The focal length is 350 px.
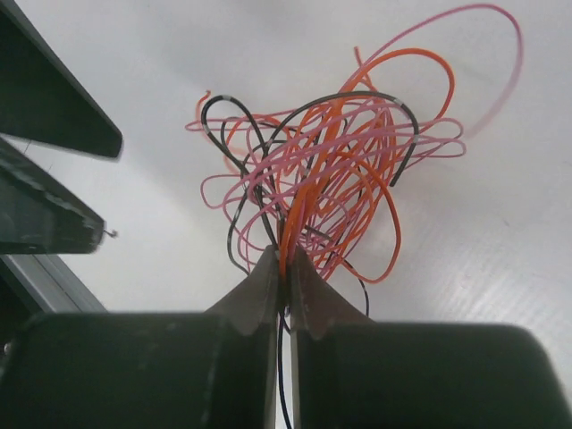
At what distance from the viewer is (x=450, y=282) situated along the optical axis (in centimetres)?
21.0

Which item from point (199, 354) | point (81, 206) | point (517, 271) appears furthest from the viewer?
point (517, 271)

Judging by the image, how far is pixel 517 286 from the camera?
20.0cm

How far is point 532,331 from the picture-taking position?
195mm

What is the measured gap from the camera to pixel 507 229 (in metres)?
0.204

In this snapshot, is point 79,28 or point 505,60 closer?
point 505,60

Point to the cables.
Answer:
(315,183)

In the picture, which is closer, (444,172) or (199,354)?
(199,354)

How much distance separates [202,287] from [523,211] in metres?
0.219

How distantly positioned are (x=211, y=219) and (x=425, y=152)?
0.159 m

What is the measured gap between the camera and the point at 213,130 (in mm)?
271

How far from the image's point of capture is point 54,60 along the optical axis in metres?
0.135

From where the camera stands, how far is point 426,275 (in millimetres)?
215

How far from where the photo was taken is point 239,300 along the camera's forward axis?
0.087 meters

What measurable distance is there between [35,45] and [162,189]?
161 mm

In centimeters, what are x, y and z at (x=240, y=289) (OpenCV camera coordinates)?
(-1.5, 2.1, 9.6)

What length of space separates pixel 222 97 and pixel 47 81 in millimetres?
148

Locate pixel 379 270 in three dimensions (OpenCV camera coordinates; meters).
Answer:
(0.055, 0.036, 0.224)
